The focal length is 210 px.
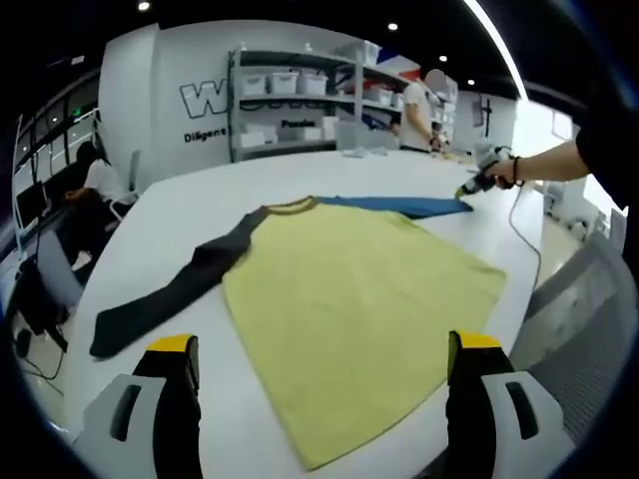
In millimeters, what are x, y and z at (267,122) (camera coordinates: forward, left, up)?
(2390, 740, 1517)

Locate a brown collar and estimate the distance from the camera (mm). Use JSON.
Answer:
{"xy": [289, 207], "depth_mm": 456}

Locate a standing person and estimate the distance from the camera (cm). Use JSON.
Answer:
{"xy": [417, 105], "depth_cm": 143.1}

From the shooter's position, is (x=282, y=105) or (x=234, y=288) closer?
(x=234, y=288)

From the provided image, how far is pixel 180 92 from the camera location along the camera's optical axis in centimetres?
157.3

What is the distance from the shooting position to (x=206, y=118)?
1935 mm

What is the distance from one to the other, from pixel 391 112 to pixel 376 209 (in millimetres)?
3582

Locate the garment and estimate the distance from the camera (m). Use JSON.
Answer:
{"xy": [349, 288], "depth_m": 0.251}

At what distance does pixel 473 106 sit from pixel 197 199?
8.441 ft

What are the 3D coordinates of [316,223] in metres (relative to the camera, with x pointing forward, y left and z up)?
(0.395, 0.015, 0.030)

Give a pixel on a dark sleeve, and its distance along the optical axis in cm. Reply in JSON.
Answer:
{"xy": [164, 294], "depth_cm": 21.6}

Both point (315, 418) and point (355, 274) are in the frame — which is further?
point (355, 274)

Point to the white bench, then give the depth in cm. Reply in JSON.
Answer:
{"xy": [180, 205], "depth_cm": 50.0}

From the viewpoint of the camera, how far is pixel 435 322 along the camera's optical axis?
0.661ft

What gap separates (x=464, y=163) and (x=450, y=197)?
3.924 ft

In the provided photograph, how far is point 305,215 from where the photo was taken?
425 mm

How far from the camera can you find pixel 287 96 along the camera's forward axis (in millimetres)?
1801

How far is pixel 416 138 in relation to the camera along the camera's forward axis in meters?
1.588

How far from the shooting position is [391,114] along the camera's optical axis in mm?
3216

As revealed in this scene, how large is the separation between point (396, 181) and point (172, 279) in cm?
69.8

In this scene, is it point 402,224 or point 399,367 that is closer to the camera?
point 399,367

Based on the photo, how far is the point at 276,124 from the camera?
2.468m

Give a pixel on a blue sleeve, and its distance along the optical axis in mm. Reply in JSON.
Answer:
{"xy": [399, 207], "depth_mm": 471}
